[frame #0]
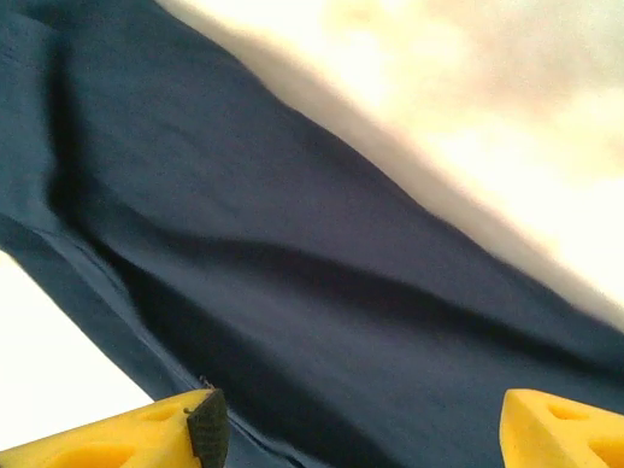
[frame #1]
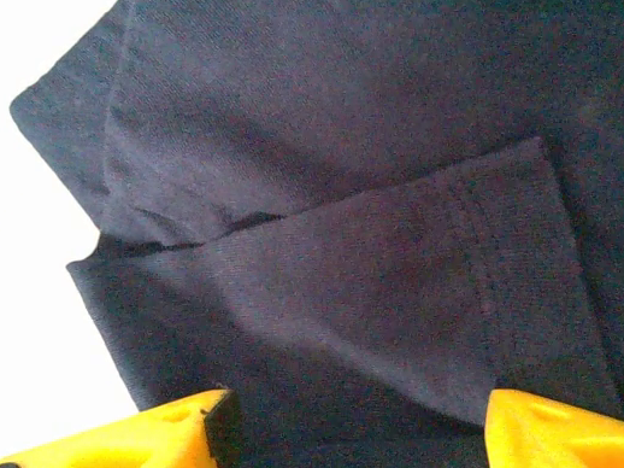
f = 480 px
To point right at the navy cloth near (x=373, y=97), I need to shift zero centimetres to the right and five centimetres up.
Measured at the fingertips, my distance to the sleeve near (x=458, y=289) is three centimetres.
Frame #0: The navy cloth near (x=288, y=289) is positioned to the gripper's left.
